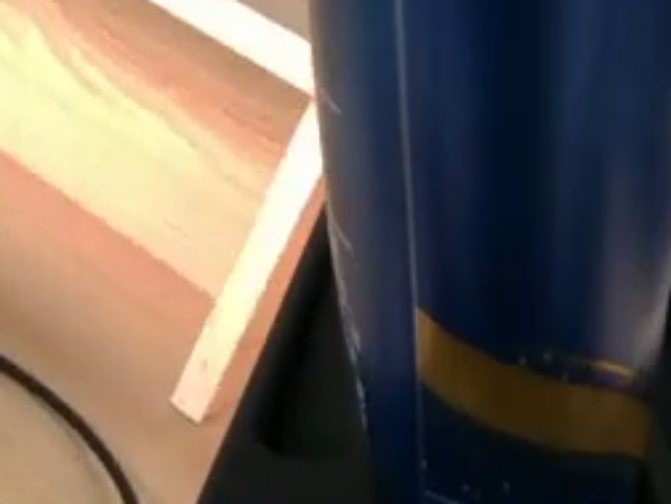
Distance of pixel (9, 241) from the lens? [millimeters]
~446 millimeters
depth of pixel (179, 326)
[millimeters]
~437 millimeters
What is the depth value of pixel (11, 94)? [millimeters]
~519 millimeters
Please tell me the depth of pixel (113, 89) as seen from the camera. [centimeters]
~48.7 centimeters
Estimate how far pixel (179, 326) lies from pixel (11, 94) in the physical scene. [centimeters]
~18.8 centimeters
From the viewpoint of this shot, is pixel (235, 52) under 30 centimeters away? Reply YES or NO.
NO
